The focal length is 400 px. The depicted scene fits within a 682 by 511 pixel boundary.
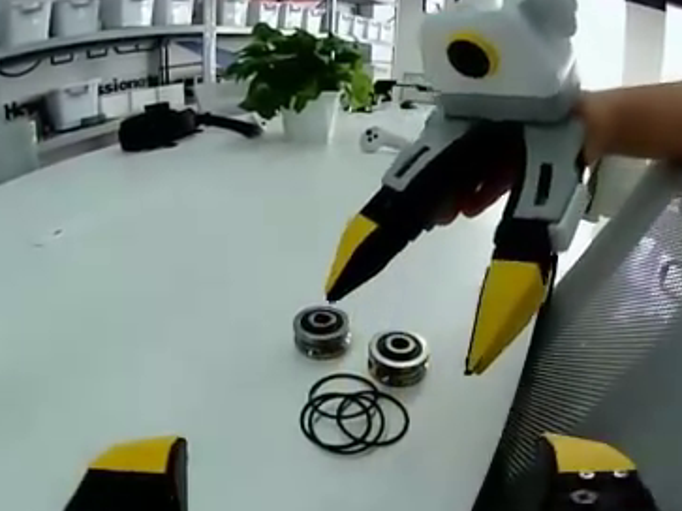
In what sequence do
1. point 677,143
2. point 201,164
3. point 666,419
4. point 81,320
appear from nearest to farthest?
point 666,419 → point 677,143 → point 81,320 → point 201,164

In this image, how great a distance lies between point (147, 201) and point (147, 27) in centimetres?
200.6

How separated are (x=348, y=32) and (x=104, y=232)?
12.907ft

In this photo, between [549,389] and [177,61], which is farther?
[177,61]

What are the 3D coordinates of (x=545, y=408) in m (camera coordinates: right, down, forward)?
(0.157, 0.120, 0.262)

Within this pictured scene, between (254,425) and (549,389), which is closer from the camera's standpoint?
(254,425)

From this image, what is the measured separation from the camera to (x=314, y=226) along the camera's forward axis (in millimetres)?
488

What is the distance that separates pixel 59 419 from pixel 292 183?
514mm

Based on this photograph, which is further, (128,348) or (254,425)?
(128,348)

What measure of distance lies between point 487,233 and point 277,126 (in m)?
0.864

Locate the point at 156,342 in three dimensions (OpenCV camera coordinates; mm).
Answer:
(-147, 68, 286)

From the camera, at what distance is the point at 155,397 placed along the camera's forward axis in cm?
23.7

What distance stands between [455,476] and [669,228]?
9.42 inches

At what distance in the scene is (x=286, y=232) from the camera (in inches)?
18.64

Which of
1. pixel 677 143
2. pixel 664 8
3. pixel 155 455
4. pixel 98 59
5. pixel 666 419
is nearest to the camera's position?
pixel 155 455

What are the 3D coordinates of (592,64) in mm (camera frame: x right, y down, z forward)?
(3361, -2641, 4140)

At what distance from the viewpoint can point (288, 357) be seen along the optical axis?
10.99 inches

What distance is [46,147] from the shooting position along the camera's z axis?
163.2 cm

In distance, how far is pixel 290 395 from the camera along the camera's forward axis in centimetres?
24.6

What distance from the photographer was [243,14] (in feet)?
8.281

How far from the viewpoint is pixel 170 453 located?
93mm

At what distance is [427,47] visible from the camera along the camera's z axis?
0.175m

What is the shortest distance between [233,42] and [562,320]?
3.462 meters
